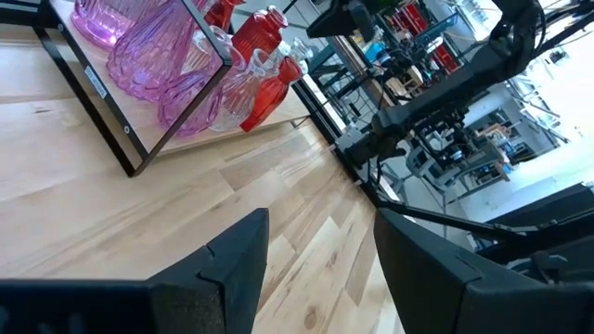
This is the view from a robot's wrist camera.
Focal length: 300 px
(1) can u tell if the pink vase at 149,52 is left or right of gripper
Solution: It's left for the pink vase at 149,52.
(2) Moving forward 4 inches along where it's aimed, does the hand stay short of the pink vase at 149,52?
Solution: yes
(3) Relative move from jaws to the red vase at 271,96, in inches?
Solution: 1.9 inches to the left, 0.4 inches up and 12.6 inches forward to get there.
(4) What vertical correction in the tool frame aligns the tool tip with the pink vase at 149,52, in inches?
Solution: Should be 2.5 inches up.
